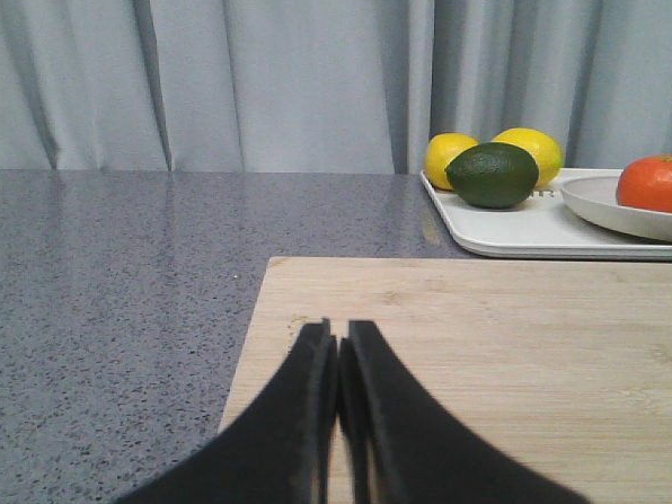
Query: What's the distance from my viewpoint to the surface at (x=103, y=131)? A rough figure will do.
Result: 64 cm
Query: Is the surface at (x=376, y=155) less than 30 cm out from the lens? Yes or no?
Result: no
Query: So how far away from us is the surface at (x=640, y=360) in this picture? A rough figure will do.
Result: 28 cm
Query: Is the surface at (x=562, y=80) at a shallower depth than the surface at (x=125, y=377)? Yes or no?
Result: no
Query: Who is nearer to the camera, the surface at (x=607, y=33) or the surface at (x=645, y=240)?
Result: the surface at (x=645, y=240)
